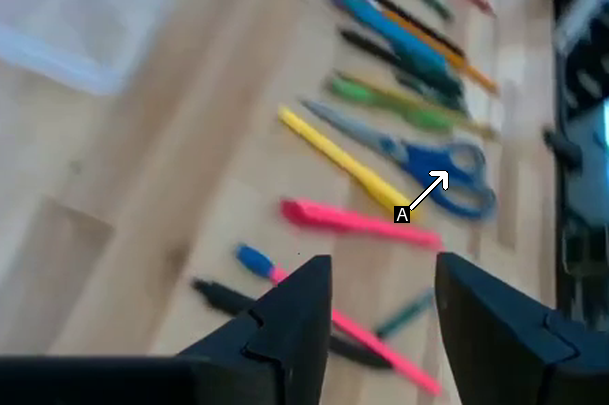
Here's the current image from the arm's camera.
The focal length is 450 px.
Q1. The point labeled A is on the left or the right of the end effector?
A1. In the photo, the point labeled A is found to the right of the gripper.

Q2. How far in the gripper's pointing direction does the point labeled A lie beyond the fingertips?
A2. Along the gripper's pointing direction, the point labeled A lies ahead of the fingertips by 0.276 metres.

